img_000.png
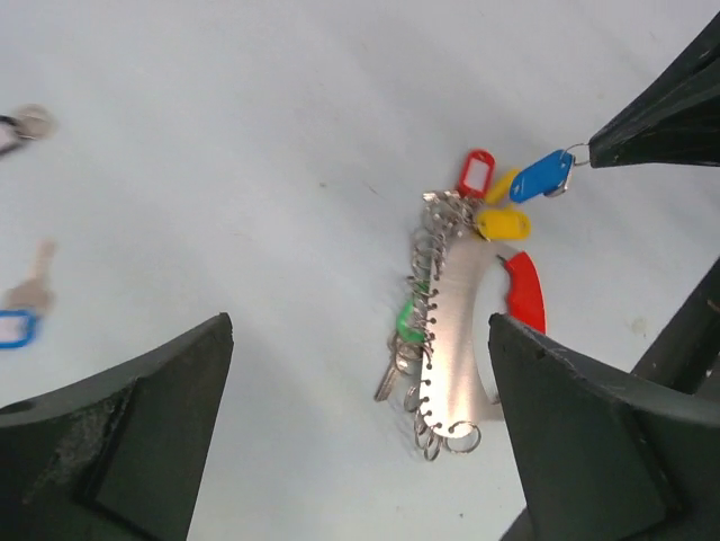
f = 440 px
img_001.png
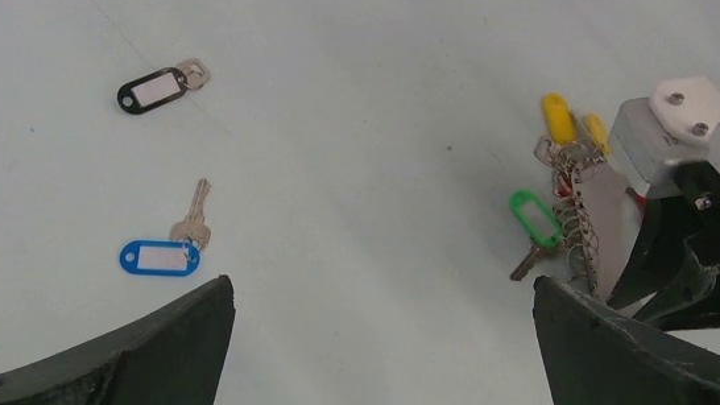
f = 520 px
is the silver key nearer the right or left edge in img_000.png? Left
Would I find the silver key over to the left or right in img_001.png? Left
